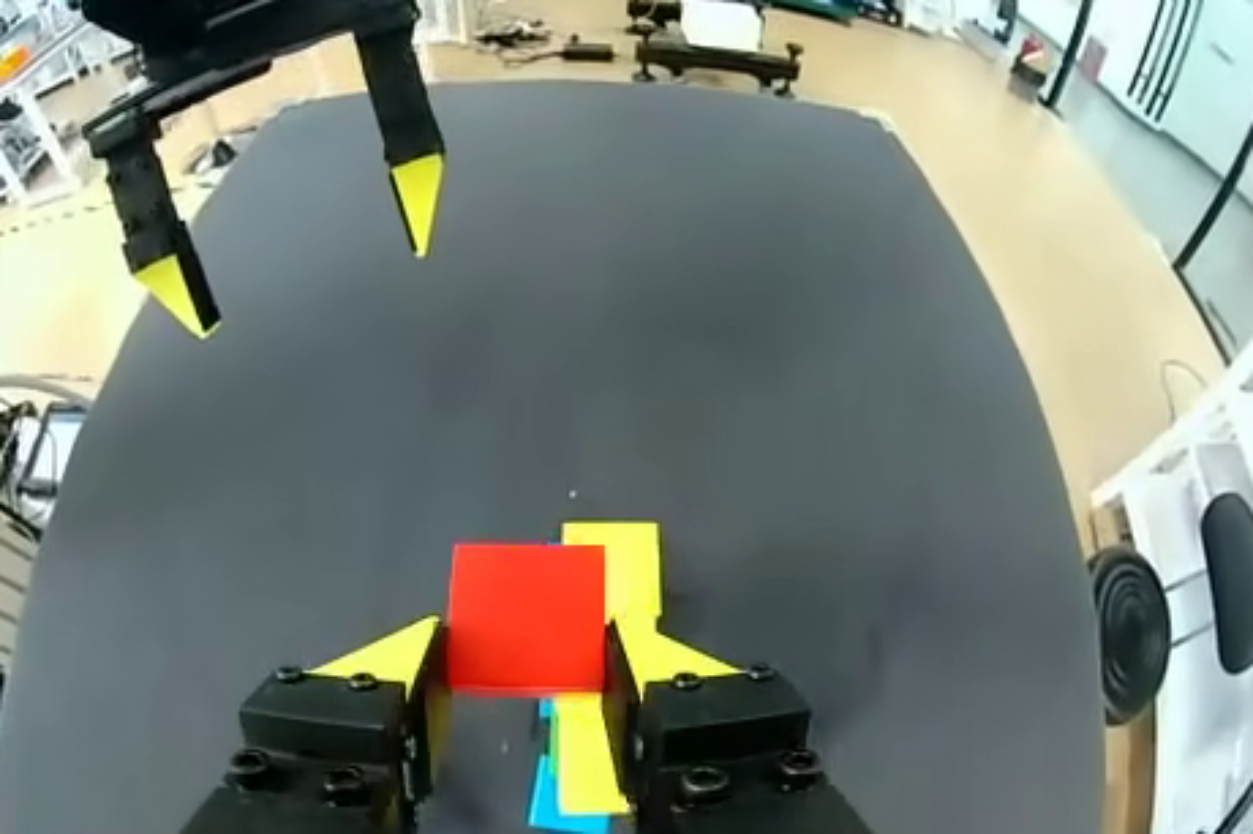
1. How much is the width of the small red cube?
29 mm
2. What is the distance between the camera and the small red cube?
103 mm
